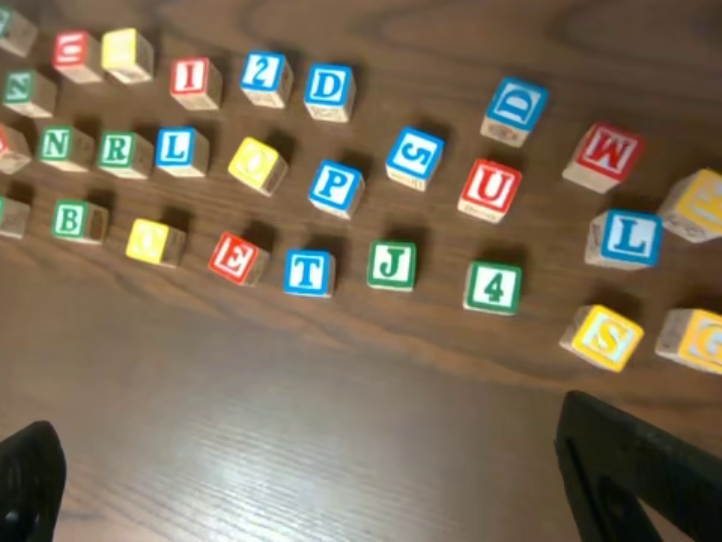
Carrying the small wooden cube seen at [704, 341] to the red-lettered cube seen at [494, 182] means a horizontal move to the left in the frame.
The side of the image the yellow block seen at [606, 339] must move toward to reach the red-lettered cube seen at [494, 182] is the left.
The way the yellow block seen at [606, 339] must go, vertically in the frame, to land at the red-lettered cube seen at [494, 182] is up.
